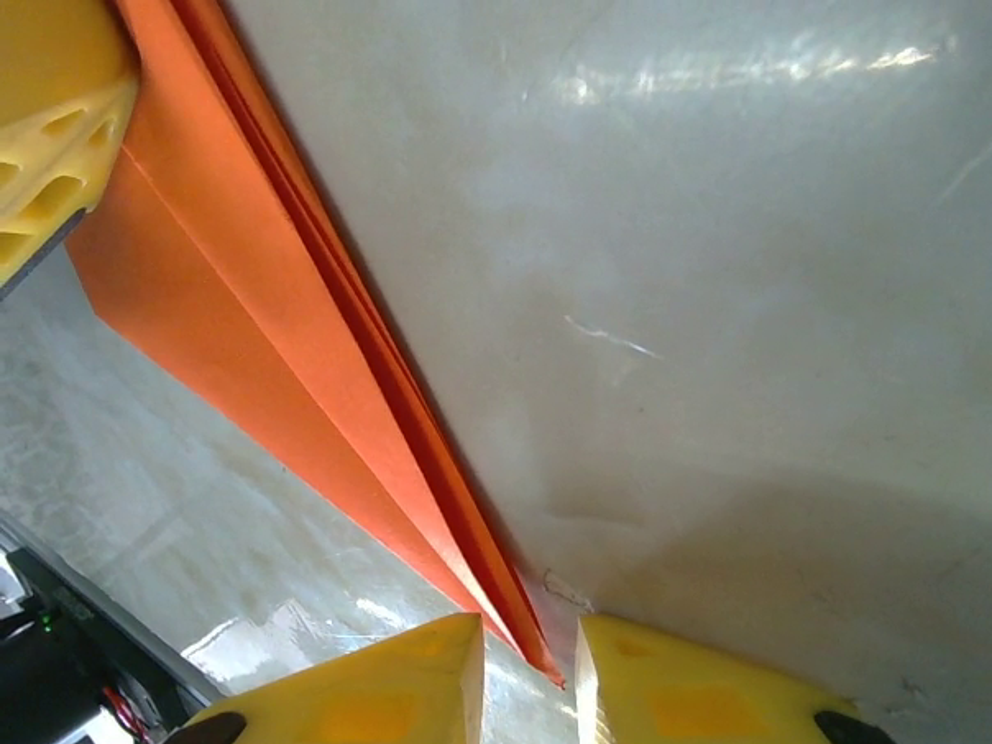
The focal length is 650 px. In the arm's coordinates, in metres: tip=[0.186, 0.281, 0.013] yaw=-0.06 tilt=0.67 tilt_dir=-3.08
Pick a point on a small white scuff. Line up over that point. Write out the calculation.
Small white scuff: pixel (585, 329)
Spot straight below the gripper: (546, 628)
Gap right in the picture: about 0.004 m
Gap up in the picture: about 0.049 m
Picture right, in the arm's axes = (cos(yaw), sin(yaw)) = (cos(-0.06), sin(-0.06)) = (0.998, -0.060)
Picture up, in the arm's axes = (-sin(yaw), cos(yaw)) = (0.060, 0.998)
Move = gap right * picture right + gap up * picture up = 0.004 * (0.998, -0.060) + 0.049 * (0.060, 0.998) = (0.007, 0.049) m
Target = tip + move = (0.186, 0.281) + (0.007, 0.049) = (0.193, 0.330) m
Length of the move = sqrt(0.007^2 + 0.049^2) = 0.049 m
Lined up to begin with (within 0.02 m)? 0.049 >= 0.02, so no
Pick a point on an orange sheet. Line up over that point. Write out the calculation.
Orange sheet: pixel (209, 255)
Spot straight below the gripper: (546, 628)
Gap right in the picture: about -0.069 m
Gap up in the picture: about 0.045 m
Picture right, in the arm's axes = (cos(yaw), sin(yaw)) = (cos(-0.06), sin(-0.06)) = (0.998, -0.060)
Picture up, in the arm's axes = (-sin(yaw), cos(yaw)) = (0.060, 0.998)
Move = gap right * picture right + gap up * picture up = -0.069 * (0.998, -0.060) + 0.045 * (0.060, 0.998) = (-0.066, 0.049) m
Target = tip + move = (0.186, 0.281) + (-0.066, 0.049) = (0.120, 0.330) m
Length of the move = sqrt((-0.066)^2 + 0.049^2) = 0.082 m
Lined up to begin with (within 0.02 m)? 0.082 >= 0.02, so no
